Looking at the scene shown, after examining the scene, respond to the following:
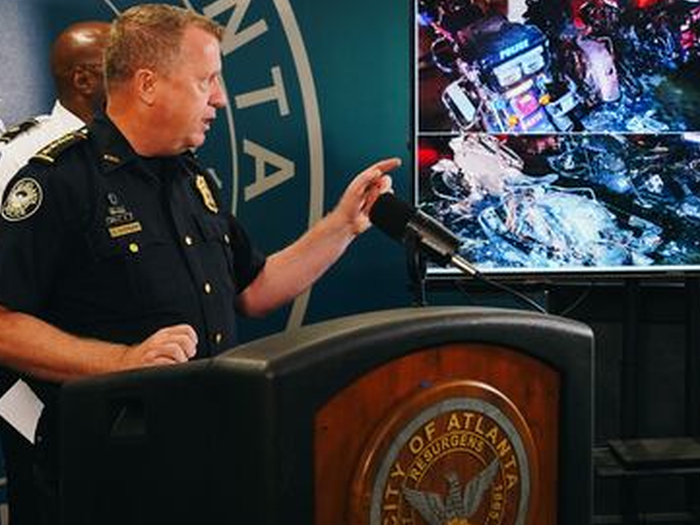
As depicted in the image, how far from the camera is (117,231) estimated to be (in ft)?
6.32

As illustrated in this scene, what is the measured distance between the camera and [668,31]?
311 cm

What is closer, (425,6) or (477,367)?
(477,367)

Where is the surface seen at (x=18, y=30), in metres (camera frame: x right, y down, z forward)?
(-0.88, -0.62, 3.16)

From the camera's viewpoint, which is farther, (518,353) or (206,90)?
(206,90)

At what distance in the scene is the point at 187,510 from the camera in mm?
904

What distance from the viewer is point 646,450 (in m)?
2.91

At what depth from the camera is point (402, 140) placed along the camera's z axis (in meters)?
4.17

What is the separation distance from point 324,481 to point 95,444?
20 centimetres

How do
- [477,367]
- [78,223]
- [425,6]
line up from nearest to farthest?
[477,367]
[78,223]
[425,6]

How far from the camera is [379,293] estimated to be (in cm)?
416

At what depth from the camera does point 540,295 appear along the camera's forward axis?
392 centimetres

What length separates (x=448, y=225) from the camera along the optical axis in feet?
10.4

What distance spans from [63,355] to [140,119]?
0.48 metres

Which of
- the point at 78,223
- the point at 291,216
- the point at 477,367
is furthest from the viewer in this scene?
the point at 291,216

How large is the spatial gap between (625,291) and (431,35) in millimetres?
902

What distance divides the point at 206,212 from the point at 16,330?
17.8 inches

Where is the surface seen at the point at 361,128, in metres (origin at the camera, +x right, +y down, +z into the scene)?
(0.04, -0.46, 4.03)

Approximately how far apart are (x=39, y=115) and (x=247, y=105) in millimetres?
706

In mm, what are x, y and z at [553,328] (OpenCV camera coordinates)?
(182, 59, 1041)

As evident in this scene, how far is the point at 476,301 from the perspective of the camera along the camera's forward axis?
4027mm

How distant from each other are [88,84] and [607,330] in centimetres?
172

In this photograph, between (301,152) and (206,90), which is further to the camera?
(301,152)
